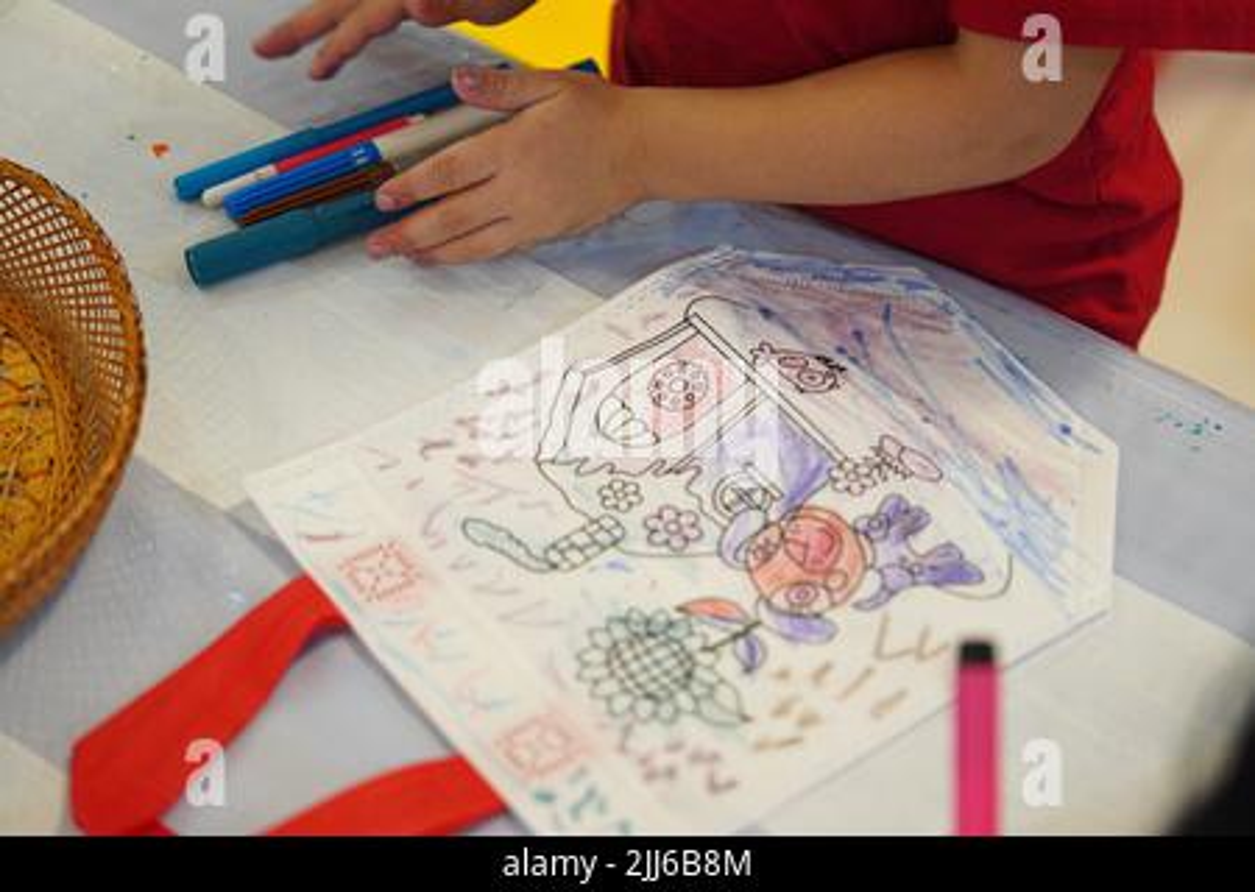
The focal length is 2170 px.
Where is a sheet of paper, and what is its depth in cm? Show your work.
Position in the image: (712, 536)
Endpoints: (344, 603), (1114, 461)
Size in the image = √((1114 − 344)² + (603 − 461)²) = 783 px
Physical size ≈ 21.7 cm
Depth = focal length × physical size / size in the image = 2170 × 21.7 / 783 = 60.1 cm
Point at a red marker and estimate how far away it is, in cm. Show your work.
Position in the image: (305, 160)
Endpoints: (202, 199), (422, 115)
Size in the image = √((422 − 202)² + (199 − 115)²) = 235 px
Physical size ≈ 7.5 cm
Depth = focal length × physical size / size in the image = 2170 × 7.5 / 235 = 69.3 cm
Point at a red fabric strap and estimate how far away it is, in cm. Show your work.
Position in the image: (227, 706)
Endpoints: (87, 734), (500, 801)
Size in the image = √((500 − 87)² + (801 − 734)²) = 418 px
Physical size ≈ 10.9 cm
Depth = focal length × physical size / size in the image = 2170 × 10.9 / 418 = 56.6 cm
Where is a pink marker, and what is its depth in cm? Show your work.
Position in the image: (977, 742)
Endpoints: (974, 834), (977, 642)
Size in the image = √((977 − 974)² + (834 − 642)²) = 192 px
Physical size ≈ 5.0 cm
Depth = focal length × physical size / size in the image = 2170 × 5.0 / 192 = 56.5 cm
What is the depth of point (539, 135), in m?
0.676
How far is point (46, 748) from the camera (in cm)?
56.7
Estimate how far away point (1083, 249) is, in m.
0.735
